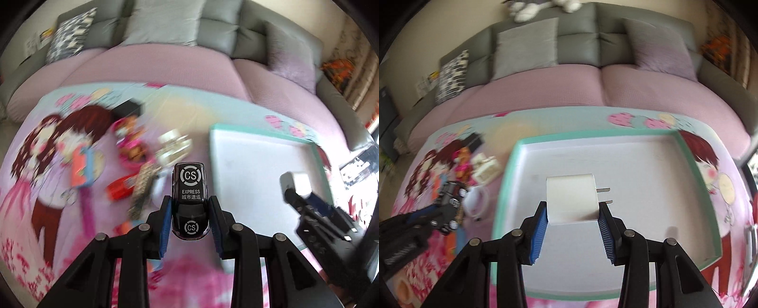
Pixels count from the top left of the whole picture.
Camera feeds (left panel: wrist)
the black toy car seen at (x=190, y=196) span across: 2.7 cm
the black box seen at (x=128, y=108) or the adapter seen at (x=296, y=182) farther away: The black box
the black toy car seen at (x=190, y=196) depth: 11.0 cm
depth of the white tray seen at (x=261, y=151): 26.5 cm
